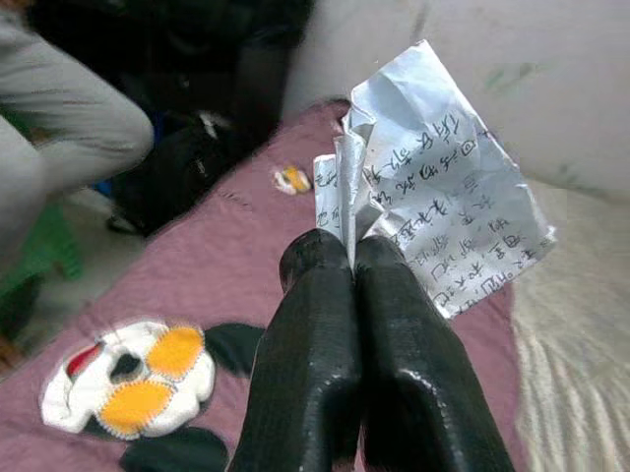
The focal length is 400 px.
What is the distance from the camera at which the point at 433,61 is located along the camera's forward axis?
0.345 feet

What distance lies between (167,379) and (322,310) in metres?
0.467

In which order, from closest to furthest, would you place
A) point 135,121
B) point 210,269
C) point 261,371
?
1. point 261,371
2. point 210,269
3. point 135,121

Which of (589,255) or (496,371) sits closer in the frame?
(496,371)

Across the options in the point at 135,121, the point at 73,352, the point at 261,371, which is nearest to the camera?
the point at 261,371

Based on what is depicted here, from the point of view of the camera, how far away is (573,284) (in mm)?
841

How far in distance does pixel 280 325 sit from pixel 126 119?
93.7 centimetres

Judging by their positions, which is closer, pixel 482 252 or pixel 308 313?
pixel 308 313

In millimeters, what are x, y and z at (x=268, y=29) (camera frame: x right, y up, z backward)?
(-114, 513, -1003)

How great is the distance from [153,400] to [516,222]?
1.453ft

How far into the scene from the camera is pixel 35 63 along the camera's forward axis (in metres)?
0.813

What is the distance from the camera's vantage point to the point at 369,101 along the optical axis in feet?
0.360

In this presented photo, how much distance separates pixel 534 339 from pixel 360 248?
0.704 m

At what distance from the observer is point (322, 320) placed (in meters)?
0.062

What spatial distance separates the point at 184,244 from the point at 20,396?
31.1cm

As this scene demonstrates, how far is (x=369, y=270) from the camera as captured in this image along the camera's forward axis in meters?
0.080

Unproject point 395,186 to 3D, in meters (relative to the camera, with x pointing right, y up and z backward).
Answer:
(0.023, 0.014, -0.115)

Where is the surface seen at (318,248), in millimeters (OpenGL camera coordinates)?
(1, -3, -88)

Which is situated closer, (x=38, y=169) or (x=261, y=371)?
(x=261, y=371)

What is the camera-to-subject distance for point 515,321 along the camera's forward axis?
70.5cm

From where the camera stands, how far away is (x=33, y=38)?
2.721 ft

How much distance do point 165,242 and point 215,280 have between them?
0.126 metres

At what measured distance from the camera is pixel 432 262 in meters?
0.124
